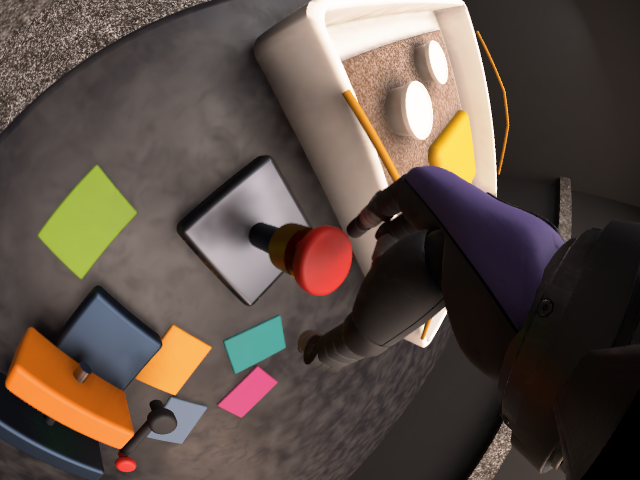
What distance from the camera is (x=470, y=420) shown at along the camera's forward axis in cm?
89.5

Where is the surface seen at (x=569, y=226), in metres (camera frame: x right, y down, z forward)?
(1.698, -0.092, 1.198)

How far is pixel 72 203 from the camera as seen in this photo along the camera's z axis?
0.480 feet

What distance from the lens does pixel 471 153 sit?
592mm

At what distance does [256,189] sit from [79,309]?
0.206 metres

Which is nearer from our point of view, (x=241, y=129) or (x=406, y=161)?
(x=241, y=129)

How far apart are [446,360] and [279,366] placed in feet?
3.950

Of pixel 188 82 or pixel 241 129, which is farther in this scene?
pixel 241 129

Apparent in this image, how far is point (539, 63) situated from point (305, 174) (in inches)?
82.32

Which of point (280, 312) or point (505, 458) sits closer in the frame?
point (280, 312)

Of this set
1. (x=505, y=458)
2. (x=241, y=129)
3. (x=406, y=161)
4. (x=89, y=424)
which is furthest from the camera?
(x=505, y=458)

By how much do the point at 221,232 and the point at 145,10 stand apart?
1.063 m

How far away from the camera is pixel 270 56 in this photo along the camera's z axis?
0.699 feet

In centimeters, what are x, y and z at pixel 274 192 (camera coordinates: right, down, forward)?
(-4.6, -4.8, 25.9)

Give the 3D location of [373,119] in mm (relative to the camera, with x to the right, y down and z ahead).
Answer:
(76, -171, 339)

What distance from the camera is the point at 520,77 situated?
1.255 m

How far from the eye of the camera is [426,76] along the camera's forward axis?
1.285 ft

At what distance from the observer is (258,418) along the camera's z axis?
13.76 inches

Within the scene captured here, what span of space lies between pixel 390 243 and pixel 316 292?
0.064 m

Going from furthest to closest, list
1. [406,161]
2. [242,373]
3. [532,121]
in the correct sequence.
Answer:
[532,121] → [406,161] → [242,373]

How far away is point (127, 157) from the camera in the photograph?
177 mm

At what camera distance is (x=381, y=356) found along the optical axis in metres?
0.582
